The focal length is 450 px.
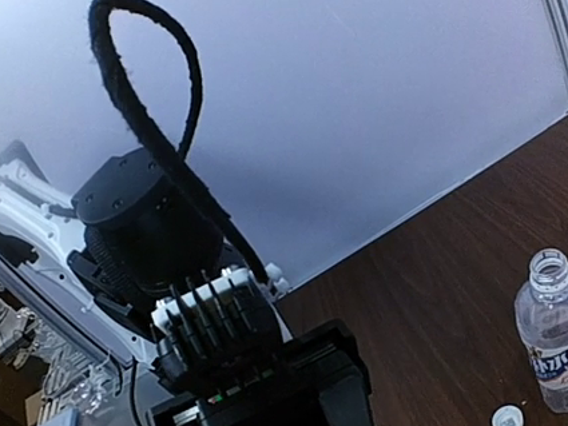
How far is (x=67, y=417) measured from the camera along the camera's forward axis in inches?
30.21

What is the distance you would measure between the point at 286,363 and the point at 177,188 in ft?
0.32

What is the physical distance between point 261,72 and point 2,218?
1.263 ft

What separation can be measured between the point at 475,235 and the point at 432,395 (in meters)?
0.24

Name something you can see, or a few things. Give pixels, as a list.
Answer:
- clear bottle (560, 337)

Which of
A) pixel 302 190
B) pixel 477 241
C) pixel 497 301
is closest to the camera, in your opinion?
pixel 497 301

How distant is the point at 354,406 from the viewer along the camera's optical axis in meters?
0.16

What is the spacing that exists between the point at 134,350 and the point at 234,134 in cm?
32.4

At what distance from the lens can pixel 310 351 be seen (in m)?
0.18

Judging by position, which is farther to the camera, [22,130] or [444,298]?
[22,130]

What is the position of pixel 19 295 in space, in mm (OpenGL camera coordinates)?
(-457, -136, -682)

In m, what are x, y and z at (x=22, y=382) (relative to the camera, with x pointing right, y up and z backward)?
(-1.794, -1.112, -2.575)

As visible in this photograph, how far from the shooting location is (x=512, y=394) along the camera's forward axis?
0.39m

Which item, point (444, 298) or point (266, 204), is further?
point (266, 204)

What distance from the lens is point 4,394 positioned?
2.33 m

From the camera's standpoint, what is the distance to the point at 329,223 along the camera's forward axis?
732 millimetres

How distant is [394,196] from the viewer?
0.73 meters

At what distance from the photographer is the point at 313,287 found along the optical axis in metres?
0.69
